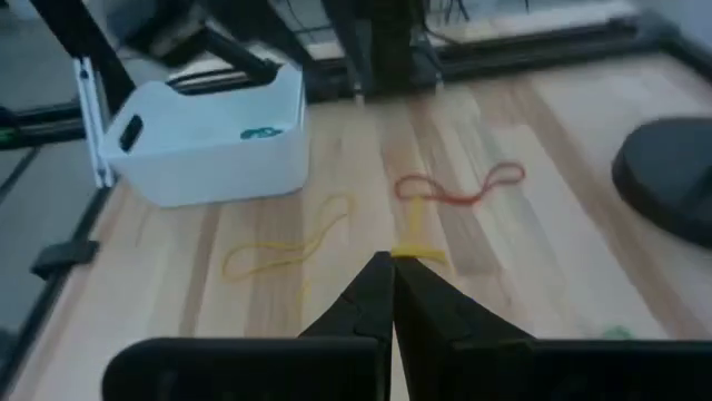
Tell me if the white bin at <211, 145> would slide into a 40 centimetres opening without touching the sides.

Yes.

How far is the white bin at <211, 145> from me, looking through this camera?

Approximately 325 millimetres.

